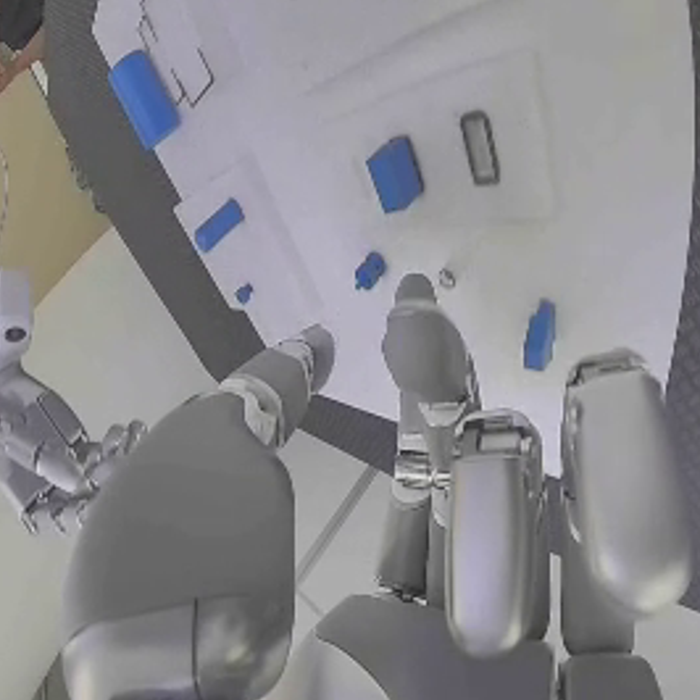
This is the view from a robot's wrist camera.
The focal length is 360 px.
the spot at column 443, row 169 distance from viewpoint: 14.4 cm
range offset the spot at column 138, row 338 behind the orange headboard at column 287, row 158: orange headboard not visible
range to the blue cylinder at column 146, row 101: 21.6 cm
